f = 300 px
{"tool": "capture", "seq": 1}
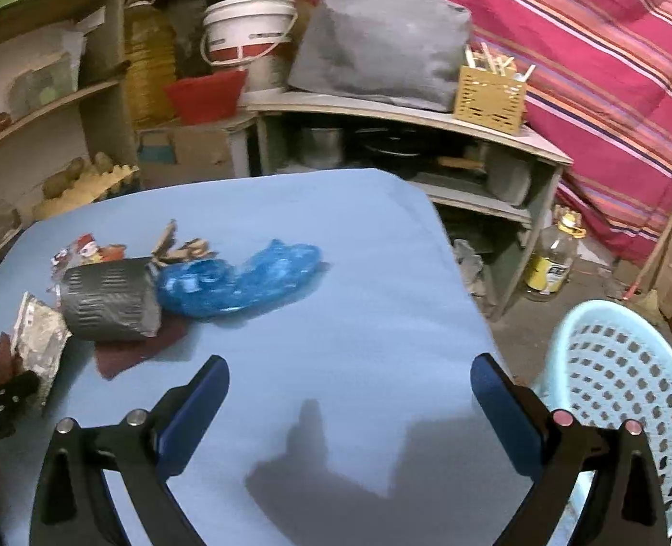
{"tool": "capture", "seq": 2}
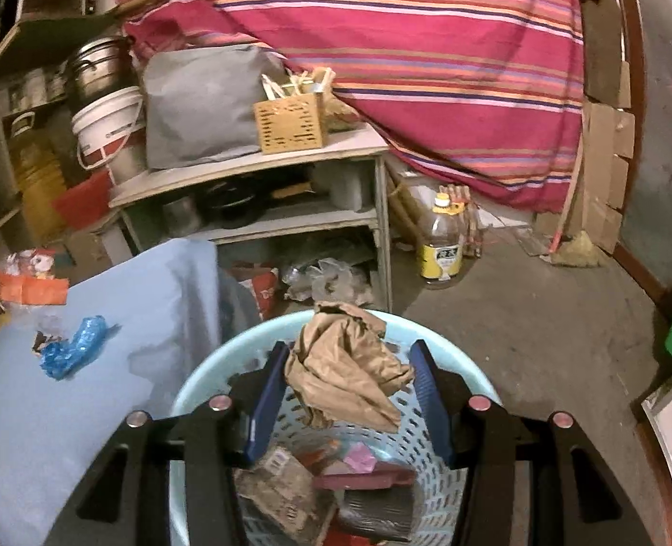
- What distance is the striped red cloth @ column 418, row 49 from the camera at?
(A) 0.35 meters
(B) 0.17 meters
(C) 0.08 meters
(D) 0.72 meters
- (D)
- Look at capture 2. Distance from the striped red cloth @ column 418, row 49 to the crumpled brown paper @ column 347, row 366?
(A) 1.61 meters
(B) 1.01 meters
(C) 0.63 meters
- (B)
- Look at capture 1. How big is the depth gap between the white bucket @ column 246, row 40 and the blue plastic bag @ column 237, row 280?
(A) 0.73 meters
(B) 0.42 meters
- (B)
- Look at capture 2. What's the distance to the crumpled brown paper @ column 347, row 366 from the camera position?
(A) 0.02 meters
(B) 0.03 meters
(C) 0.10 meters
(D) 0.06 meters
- (C)
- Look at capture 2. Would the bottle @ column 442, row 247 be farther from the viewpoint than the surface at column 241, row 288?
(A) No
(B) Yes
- (B)
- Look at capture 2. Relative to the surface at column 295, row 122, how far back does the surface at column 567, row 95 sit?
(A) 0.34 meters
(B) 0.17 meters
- (B)
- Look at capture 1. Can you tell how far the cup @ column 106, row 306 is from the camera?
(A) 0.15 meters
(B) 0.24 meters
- (A)
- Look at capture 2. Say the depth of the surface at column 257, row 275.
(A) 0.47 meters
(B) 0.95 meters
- (B)
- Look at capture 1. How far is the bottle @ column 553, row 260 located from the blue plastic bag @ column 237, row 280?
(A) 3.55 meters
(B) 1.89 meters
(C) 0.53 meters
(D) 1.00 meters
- (D)
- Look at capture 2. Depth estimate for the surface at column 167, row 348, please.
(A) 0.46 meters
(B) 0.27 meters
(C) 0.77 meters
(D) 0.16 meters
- (B)
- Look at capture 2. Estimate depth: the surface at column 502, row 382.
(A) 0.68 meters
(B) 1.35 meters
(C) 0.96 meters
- (A)
